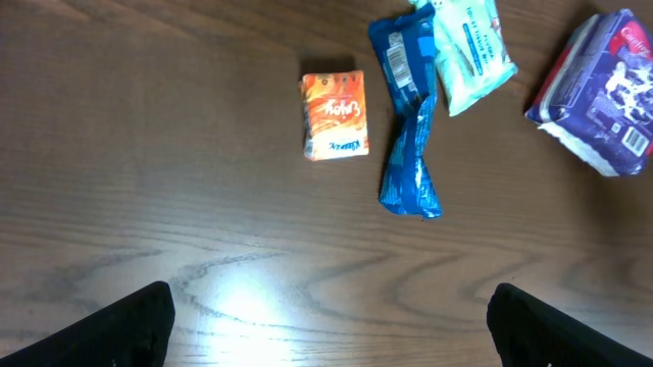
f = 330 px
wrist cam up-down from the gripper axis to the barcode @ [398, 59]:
up by 4.3 cm
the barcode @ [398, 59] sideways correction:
right by 6.1 cm
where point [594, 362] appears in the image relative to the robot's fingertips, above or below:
below
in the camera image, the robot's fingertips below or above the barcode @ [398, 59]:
below
